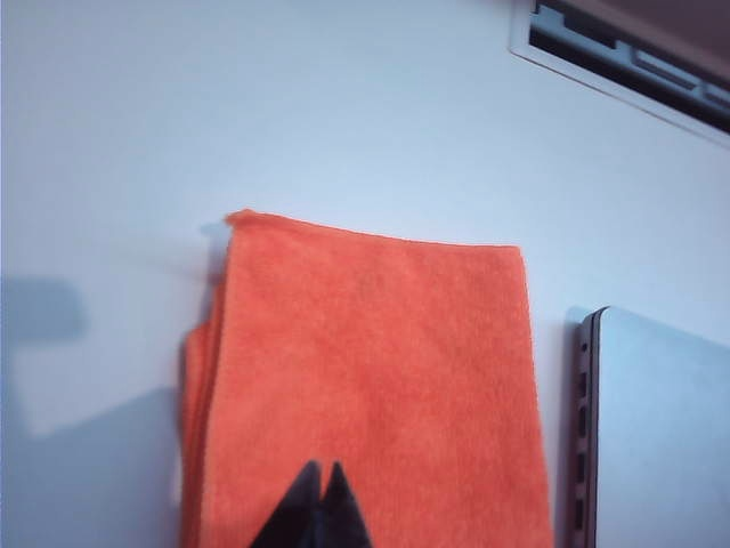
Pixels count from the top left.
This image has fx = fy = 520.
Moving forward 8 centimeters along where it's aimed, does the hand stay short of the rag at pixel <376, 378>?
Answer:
yes
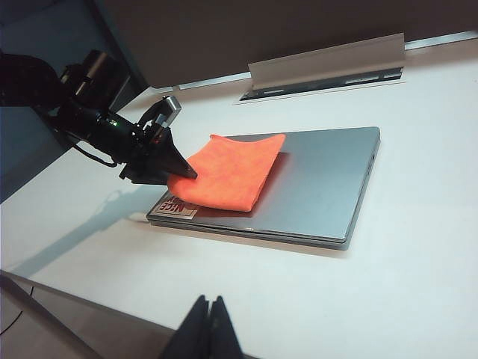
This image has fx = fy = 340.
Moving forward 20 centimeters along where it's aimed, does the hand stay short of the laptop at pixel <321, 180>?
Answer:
yes
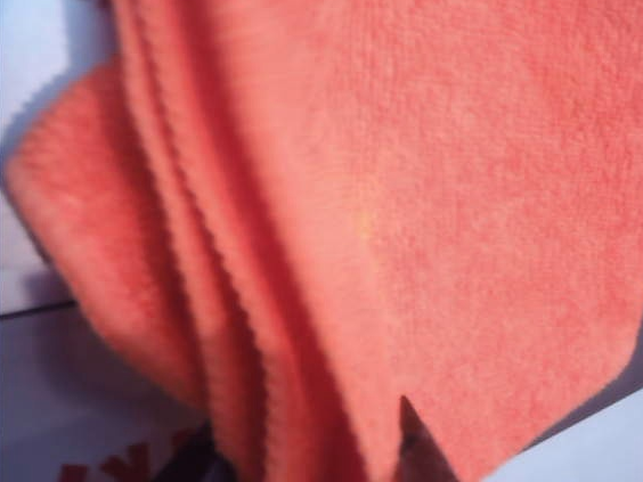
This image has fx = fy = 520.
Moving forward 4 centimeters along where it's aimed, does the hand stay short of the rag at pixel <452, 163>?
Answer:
yes
